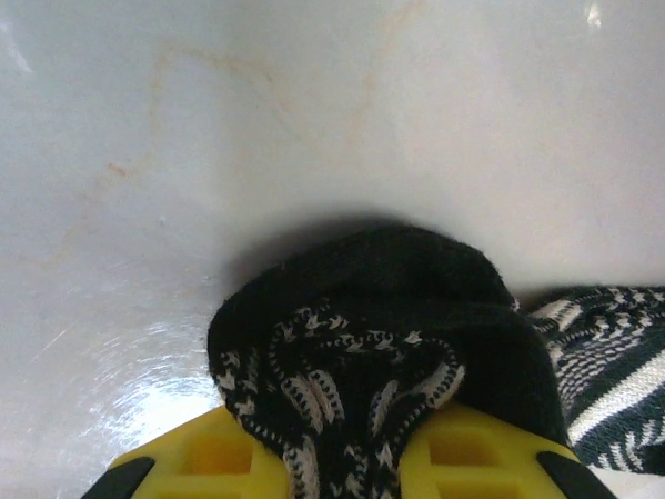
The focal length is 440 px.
Distance of point (x=555, y=195) from the lens?
Answer: 7.5 centimeters
Compare the depth of point (x=118, y=447) and point (x=117, y=187). Which is farther?
Answer: point (x=118, y=447)
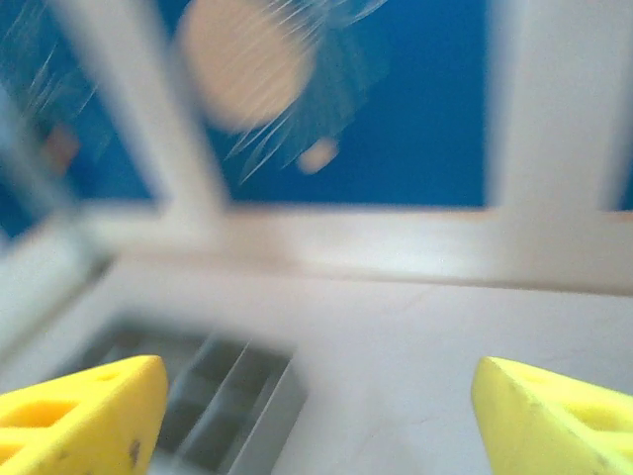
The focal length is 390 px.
Distance of point (x=563, y=180) from the lens?
Answer: 45.8 centimeters
Compare the depth of point (x=358, y=438) and point (x=103, y=221). Which is farther?
Answer: point (x=103, y=221)
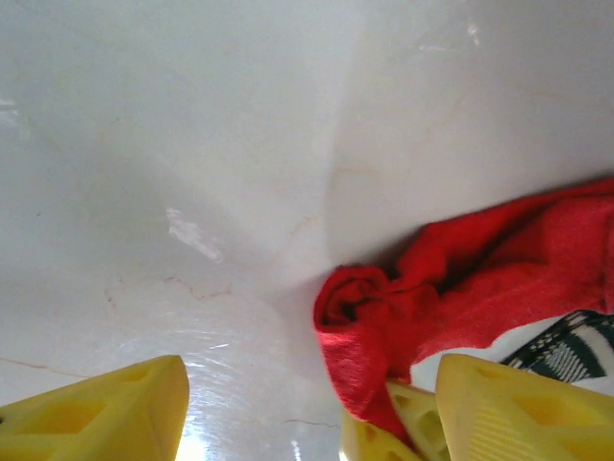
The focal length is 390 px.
Distance of point (x=367, y=82) from the lens?
Answer: 9.6 centimeters
Compare the depth of point (x=44, y=183) and point (x=517, y=182). Which is farther?
Answer: point (x=517, y=182)
